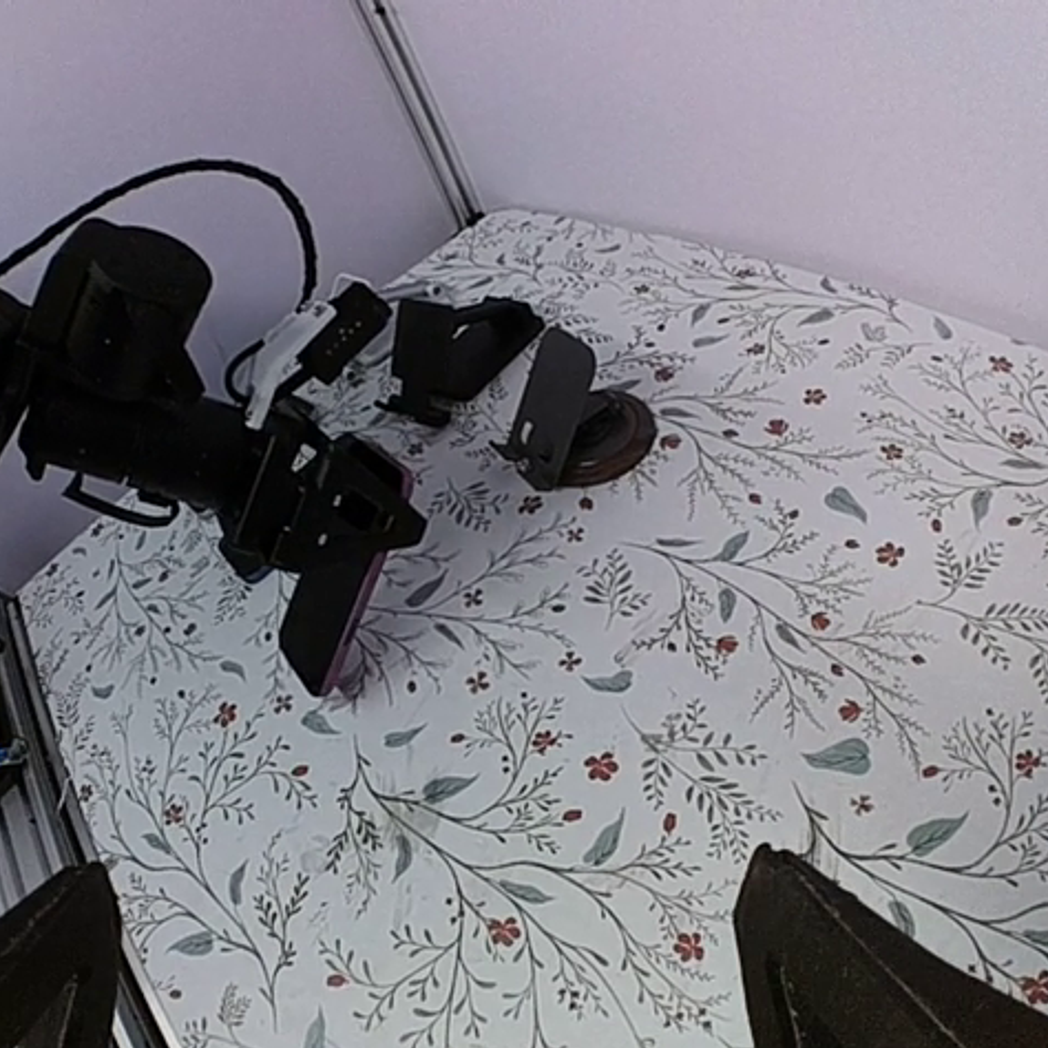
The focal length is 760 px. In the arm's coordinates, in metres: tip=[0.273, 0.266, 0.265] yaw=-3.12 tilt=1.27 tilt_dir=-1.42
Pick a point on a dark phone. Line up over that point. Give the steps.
Dark phone: at (328, 606)
Going straight down, the gripper lands at: (655, 1045)
Offset right in the picture: about -0.135 m
Offset up in the picture: about 0.248 m
Picture right, in the arm's axes = (cos(yaw), sin(yaw)) = (cos(-3.12), sin(-3.12)) = (-1.000, -0.022)
Picture up, in the arm's axes = (-sin(yaw), cos(yaw)) = (0.022, -1.000)
Move = offset right * picture right + offset up * picture up = -0.135 * (-1.000, -0.022) + 0.248 * (0.022, -1.000) = (0.140, -0.245) m
Target = tip + move = (0.273, 0.266) + (0.140, -0.245) = (0.413, 0.021) m
Length of the move = sqrt(0.140^2 + (-0.245)^2) = 0.282 m
Already lined up (within 0.02 m)? 0.282 >= 0.02, so no
